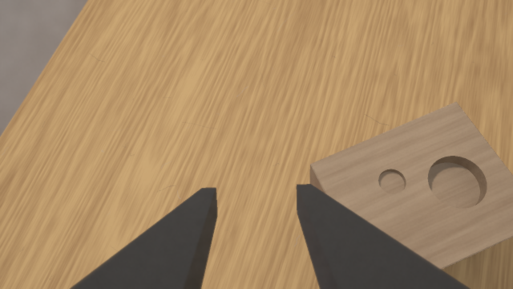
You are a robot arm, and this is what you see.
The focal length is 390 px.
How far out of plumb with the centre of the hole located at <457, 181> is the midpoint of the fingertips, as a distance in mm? 91 mm.
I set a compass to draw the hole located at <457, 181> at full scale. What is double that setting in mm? 26 mm.
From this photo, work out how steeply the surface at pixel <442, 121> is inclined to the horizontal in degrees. 0 deg.
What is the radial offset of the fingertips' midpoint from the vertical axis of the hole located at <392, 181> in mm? 63 mm.
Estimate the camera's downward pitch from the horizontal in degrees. 64 deg.
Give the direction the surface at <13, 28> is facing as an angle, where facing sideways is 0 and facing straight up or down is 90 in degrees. 0 deg.
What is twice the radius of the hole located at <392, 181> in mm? 13 mm.
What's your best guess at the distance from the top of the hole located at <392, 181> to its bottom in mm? 3 mm.
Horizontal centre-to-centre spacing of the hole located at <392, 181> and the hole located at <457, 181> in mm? 29 mm.
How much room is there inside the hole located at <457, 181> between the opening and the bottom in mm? 8 mm.
